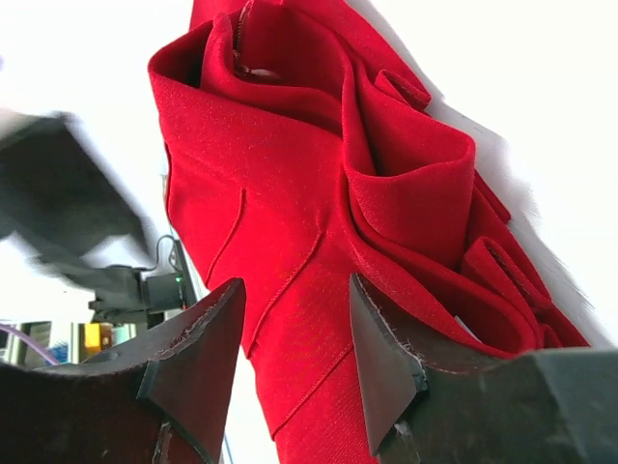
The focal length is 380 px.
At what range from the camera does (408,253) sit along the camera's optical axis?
0.12 m

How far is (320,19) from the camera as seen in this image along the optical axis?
0.513ft

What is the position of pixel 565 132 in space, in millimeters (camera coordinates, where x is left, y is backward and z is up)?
(-65, -93, 24)

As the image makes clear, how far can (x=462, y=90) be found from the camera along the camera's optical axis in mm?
116

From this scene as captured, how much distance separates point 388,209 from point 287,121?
0.06 meters

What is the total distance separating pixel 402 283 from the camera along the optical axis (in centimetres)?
11.9

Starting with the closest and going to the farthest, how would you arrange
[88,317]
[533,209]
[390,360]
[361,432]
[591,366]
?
[591,366], [390,360], [533,209], [361,432], [88,317]

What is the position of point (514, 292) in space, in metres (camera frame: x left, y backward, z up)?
(-0.057, -0.102, -0.017)

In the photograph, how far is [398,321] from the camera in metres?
0.09

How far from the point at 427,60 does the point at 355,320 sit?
0.299ft

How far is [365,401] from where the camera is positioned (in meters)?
0.11

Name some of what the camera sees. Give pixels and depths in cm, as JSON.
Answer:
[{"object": "cloth", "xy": [295, 300], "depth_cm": 18.0}]

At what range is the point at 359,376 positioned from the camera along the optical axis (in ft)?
0.40

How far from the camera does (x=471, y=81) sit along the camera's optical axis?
11.3 cm

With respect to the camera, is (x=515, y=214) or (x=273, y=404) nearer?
(x=515, y=214)

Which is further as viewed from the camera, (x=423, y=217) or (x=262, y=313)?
(x=262, y=313)

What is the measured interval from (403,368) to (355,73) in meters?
0.11

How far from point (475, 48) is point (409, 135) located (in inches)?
1.21
